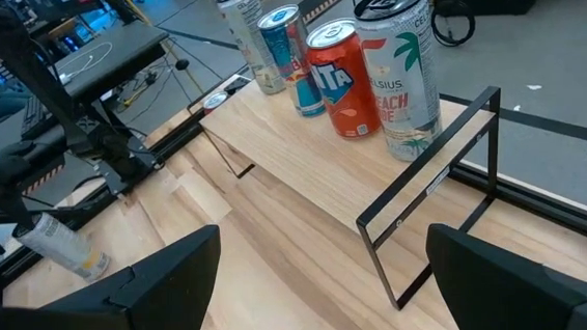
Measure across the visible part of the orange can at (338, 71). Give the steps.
Real size ~ 12.7 cm
Opposite edges: (326, 23), (356, 137)
Size in the image = sqrt((356 - 326)**2 + (137 - 23)**2) = 118 px
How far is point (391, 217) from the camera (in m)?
0.31
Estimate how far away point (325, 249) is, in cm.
49.0
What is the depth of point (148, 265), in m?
0.07
